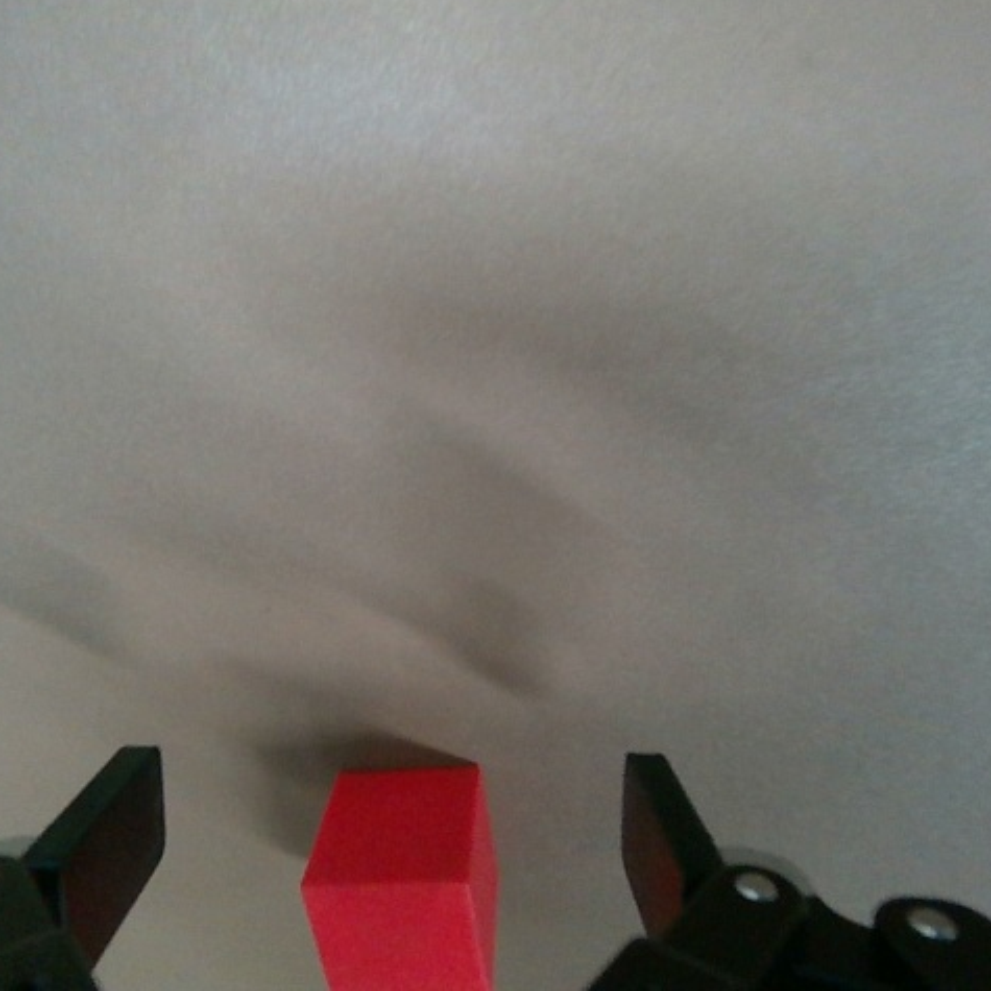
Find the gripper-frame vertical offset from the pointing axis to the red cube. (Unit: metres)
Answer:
0.005 meters down
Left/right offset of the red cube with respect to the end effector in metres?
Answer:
0.003 meters to the right
